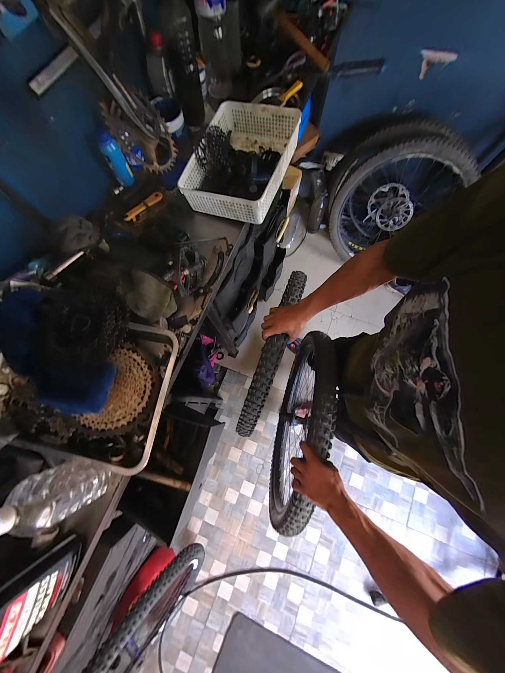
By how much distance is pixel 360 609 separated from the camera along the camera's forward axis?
1.090 meters

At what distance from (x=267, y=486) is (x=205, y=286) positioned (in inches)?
45.90

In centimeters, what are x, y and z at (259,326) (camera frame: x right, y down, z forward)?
(4.6, -6.8, 155.7)

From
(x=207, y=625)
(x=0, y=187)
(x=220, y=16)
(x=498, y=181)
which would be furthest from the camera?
(x=207, y=625)

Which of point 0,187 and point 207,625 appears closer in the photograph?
point 0,187

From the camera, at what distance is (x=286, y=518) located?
632mm

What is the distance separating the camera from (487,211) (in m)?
0.219

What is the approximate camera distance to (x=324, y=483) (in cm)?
50.7

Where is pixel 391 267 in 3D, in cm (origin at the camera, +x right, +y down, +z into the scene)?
(25.2, -12.5, 41.2)

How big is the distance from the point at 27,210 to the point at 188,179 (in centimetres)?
38.1

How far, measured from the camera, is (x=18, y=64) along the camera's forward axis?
411 mm

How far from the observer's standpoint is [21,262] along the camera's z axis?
0.544 m

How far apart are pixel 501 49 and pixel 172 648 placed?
291.9 cm

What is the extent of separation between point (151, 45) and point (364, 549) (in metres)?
1.265

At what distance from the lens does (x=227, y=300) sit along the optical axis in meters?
0.795

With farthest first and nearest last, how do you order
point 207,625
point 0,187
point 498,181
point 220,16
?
point 207,625 > point 220,16 > point 0,187 > point 498,181

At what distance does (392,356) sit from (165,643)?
5.677 feet

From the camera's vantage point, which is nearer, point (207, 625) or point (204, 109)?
point (204, 109)

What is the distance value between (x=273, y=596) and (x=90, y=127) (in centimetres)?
195.5

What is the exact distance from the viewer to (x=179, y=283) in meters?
0.521

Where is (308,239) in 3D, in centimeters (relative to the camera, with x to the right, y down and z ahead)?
(39.1, -67.9, 158.7)

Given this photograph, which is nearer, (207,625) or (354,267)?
(354,267)

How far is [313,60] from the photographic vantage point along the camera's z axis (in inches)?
30.33
